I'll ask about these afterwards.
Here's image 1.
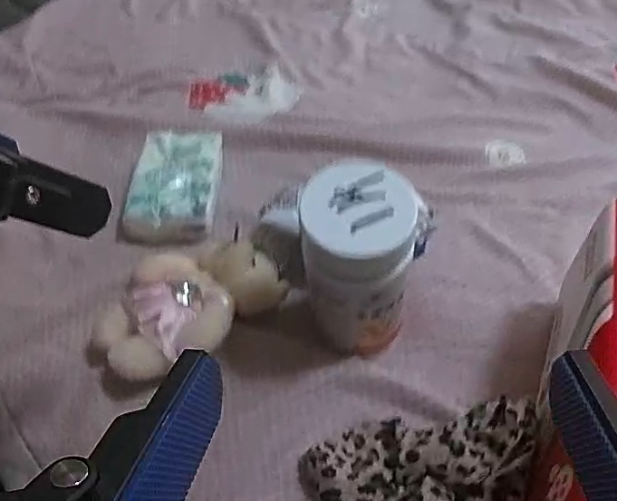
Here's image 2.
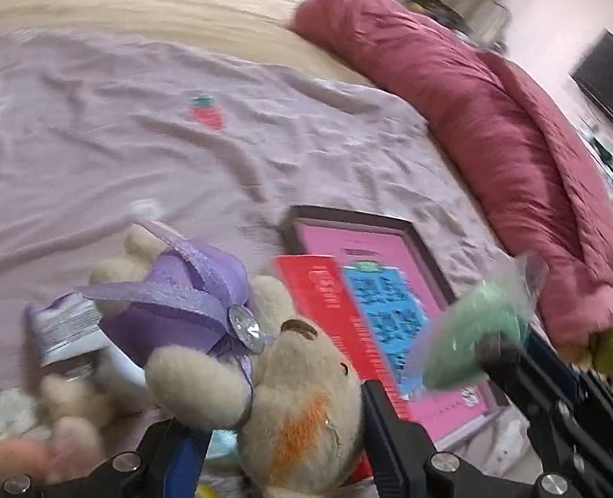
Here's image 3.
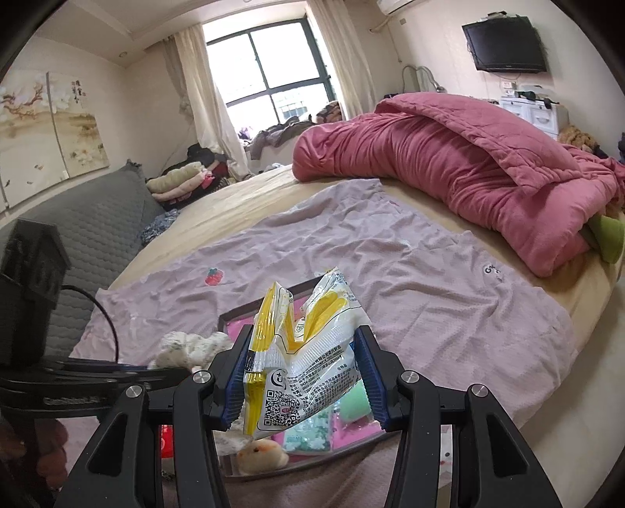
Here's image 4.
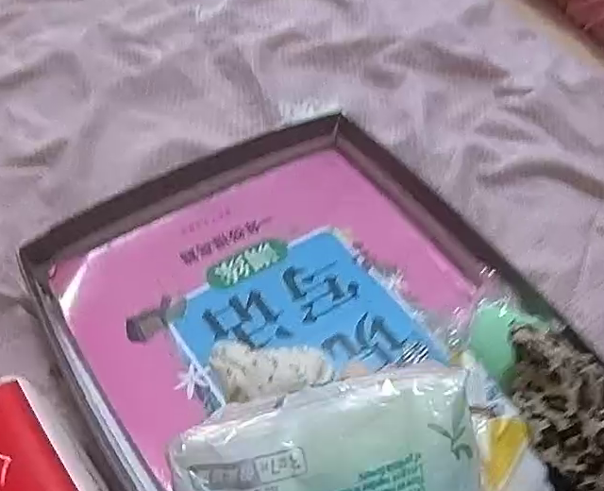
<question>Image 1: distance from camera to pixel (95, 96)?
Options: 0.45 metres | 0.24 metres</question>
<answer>0.45 metres</answer>
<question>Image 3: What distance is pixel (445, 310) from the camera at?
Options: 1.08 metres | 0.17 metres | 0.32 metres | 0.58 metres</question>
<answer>0.32 metres</answer>
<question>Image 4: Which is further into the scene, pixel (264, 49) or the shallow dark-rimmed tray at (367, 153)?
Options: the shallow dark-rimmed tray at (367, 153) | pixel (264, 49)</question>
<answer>pixel (264, 49)</answer>
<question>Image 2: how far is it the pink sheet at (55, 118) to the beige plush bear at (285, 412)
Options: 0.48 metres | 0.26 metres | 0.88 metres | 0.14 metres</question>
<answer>0.48 metres</answer>
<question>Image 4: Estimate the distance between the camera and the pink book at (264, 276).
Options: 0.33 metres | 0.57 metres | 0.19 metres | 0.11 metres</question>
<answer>0.33 metres</answer>
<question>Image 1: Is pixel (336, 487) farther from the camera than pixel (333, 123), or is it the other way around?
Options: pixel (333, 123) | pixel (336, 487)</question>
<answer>pixel (333, 123)</answer>
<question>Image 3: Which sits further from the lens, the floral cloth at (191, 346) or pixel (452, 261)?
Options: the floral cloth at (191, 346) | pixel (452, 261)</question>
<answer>pixel (452, 261)</answer>
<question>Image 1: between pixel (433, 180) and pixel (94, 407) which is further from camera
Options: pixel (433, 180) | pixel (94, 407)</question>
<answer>pixel (433, 180)</answer>
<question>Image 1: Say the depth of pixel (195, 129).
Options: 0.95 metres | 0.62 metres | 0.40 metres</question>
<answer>0.40 metres</answer>
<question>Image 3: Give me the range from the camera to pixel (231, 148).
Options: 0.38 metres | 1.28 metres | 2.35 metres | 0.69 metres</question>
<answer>2.35 metres</answer>
